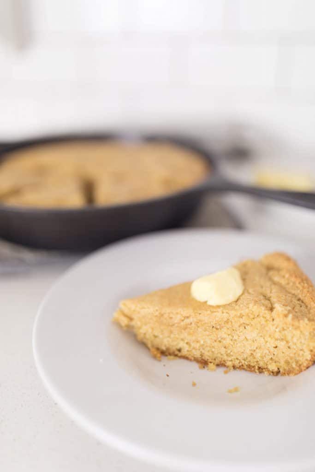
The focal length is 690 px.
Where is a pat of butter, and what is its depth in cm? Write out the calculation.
Position in the image: (218, 287)
Endpoints: (191, 293), (242, 281)
Size in pixels = √((242 − 191)² + (293 − 281)²) = 52 px
True size ≈ 2.7 cm
Depth = focal length × true size / size in pixels = 690 × 2.7 / 52 = 35.8 cm
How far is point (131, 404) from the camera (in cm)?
31.3
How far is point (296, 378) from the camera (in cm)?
33.5
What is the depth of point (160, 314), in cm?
35.5
